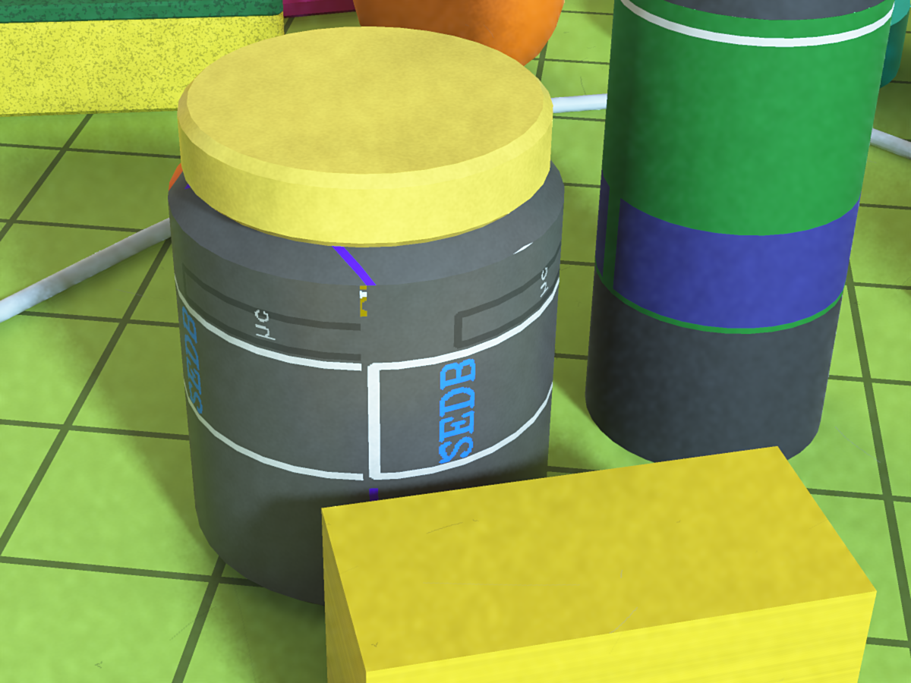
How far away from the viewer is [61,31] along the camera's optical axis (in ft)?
1.74

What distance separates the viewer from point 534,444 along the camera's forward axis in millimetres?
338

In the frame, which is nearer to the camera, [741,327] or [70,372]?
[741,327]

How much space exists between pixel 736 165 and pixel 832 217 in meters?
0.03

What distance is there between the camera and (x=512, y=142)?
0.30 meters

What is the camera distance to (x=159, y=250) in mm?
470

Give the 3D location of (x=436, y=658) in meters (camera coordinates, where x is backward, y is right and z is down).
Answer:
(-0.265, -0.003, 0.053)

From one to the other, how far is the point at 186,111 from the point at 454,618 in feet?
0.36

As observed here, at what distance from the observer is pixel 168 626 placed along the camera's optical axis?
33.7 centimetres

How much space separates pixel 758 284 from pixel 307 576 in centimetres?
11.8

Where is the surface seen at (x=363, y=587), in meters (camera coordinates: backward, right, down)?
(-0.280, -0.016, 0.043)

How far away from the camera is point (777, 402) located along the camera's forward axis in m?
0.38

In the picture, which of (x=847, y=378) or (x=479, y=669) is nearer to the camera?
(x=479, y=669)

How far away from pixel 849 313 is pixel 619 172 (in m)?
0.12

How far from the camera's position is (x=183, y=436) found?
39.3 cm

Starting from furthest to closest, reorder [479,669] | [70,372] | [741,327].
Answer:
[70,372]
[741,327]
[479,669]

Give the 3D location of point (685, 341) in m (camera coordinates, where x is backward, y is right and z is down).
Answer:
(-0.367, 0.053, 0.000)

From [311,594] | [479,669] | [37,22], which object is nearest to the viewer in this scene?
[479,669]

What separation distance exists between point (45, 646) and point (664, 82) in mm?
175

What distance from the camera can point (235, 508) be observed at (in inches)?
13.08

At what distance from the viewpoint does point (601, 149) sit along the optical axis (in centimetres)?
53.3
